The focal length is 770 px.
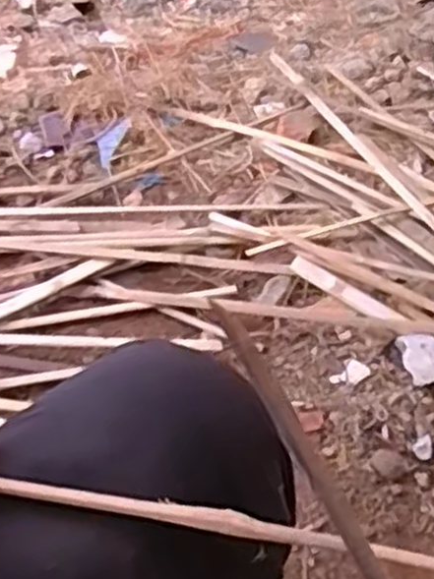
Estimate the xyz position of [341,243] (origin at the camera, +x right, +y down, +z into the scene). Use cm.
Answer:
(17.2, -6.5, 105.0)

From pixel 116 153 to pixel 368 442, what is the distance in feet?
2.017

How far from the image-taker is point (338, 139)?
120.9 centimetres

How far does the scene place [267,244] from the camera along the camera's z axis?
1040 mm

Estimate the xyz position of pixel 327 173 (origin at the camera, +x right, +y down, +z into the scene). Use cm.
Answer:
(16.7, -17.6, 113.7)

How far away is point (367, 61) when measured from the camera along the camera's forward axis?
130.4cm

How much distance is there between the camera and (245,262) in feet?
3.443

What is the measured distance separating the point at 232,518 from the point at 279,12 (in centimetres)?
121.4

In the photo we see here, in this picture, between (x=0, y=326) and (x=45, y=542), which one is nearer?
(x=45, y=542)

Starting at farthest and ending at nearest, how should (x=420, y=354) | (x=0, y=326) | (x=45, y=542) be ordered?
1. (x=0, y=326)
2. (x=420, y=354)
3. (x=45, y=542)

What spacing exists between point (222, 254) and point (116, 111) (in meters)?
0.343

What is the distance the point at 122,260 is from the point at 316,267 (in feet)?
0.868

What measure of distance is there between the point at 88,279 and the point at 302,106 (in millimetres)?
469

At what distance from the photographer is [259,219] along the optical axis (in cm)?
110.7

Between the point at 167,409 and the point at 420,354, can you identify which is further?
the point at 420,354

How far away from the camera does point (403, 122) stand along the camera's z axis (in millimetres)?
1210

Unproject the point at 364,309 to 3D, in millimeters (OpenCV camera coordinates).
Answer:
(190, 24, 977)

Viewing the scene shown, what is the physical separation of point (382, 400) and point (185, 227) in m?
0.371

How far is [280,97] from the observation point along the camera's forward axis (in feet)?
4.150

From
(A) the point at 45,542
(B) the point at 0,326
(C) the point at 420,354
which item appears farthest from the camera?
(B) the point at 0,326

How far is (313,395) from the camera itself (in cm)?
94.0

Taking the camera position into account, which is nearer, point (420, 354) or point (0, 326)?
point (420, 354)

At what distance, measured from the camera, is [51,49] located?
1.339 meters
